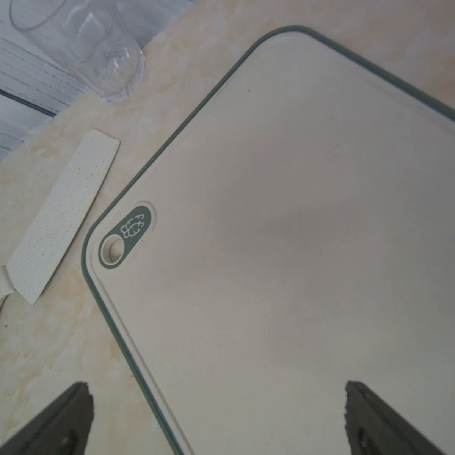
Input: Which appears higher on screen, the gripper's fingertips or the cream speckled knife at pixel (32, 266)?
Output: In the camera image, the cream speckled knife at pixel (32, 266) appears higher than the gripper's fingertips.
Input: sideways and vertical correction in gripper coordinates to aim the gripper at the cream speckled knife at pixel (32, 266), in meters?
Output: It's 0.212 m to the left and 0.067 m down in the gripper's frame.
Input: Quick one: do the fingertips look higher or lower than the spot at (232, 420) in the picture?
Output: In the picture, the fingertips appear higher than the spot at (232, 420).
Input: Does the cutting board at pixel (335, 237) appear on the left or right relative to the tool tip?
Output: Confirmed: right.
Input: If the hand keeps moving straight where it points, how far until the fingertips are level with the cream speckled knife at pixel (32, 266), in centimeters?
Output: The cream speckled knife at pixel (32, 266): 17.3 cm.
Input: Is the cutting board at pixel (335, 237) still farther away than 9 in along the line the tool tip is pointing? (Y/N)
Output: N
